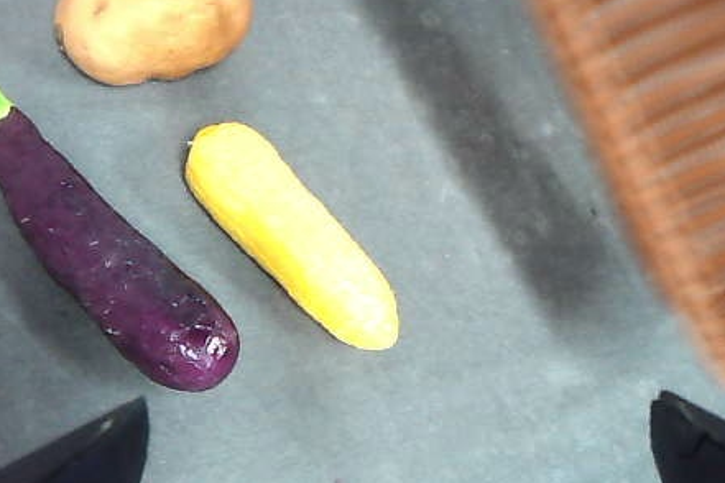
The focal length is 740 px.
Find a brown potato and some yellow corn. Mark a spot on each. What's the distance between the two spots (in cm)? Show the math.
Brown potato: at (155, 12), depth ≈ 35.0 cm
Yellow corn: at (293, 237), depth ≈ 33.9 cm
Difference in the image plane ≈ 12.4 cm
Depth difference = 35.0 - 33.9 = 1.1 cm
Straight-line distance = √(difference in the image plane² + depth difference²) = √(12.4² + 1.1²) = 12.4 cm
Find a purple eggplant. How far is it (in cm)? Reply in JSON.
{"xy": [102, 252], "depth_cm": 30.6}
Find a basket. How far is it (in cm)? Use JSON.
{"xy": [719, 104], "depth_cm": 38.5}
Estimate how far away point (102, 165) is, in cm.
36.0
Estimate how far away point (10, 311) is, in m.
0.315
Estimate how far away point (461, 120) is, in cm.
45.8
